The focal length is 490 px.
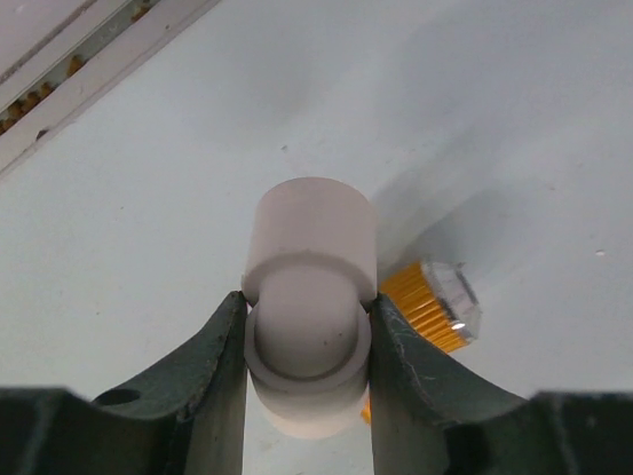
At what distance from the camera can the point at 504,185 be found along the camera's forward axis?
0.208 meters

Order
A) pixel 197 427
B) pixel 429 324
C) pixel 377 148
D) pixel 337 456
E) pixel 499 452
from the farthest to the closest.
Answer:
1. pixel 337 456
2. pixel 377 148
3. pixel 429 324
4. pixel 197 427
5. pixel 499 452

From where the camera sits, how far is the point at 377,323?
12.1 centimetres

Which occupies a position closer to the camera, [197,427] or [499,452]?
[499,452]

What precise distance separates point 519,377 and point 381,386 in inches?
5.95

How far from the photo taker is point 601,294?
21.9cm

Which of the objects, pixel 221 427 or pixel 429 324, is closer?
pixel 221 427

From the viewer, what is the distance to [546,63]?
195 millimetres

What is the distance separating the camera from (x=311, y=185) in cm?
13.8

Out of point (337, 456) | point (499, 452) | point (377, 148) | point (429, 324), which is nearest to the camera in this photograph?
point (499, 452)

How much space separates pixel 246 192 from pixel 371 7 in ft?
0.292

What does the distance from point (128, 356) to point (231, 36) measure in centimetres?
15.3

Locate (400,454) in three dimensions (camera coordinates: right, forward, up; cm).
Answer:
(1.5, 8.5, -3.8)

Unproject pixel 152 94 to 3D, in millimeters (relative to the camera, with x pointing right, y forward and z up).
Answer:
(-67, 203, 59)

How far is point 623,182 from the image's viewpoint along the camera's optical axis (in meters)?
0.206

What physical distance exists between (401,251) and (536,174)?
0.065 m

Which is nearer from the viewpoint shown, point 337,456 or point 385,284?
point 385,284

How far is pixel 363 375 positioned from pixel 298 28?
13.8cm

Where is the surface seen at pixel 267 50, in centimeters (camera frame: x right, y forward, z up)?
(-2.0, 19.7, 7.4)

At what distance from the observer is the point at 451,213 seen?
0.693 ft

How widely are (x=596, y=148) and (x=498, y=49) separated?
0.059 metres

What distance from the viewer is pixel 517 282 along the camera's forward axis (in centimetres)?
21.8

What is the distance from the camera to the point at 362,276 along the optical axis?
127 mm
